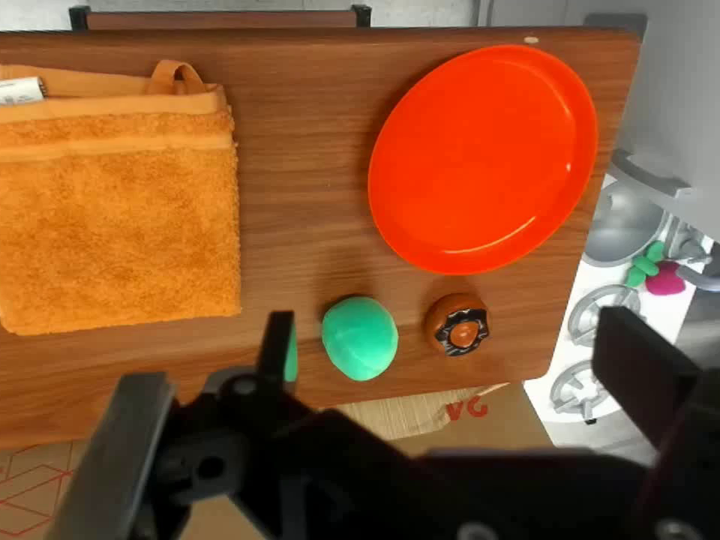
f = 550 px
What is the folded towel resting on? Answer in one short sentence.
The folded towel is resting on a brown wooden surface.

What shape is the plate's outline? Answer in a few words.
Round, like an oval

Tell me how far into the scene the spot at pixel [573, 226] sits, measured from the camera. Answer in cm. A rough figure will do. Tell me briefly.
Maybe 51 cm.

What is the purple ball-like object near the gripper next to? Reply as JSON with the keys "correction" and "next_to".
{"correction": "The ball-like object near the gripper is green, not purple.", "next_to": "a small brown and black round object"}

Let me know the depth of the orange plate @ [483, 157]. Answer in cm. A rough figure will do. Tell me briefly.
Estimated at 44 cm.

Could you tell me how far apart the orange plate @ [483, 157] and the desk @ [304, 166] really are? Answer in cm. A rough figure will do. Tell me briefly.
My estimate is 14 cm.

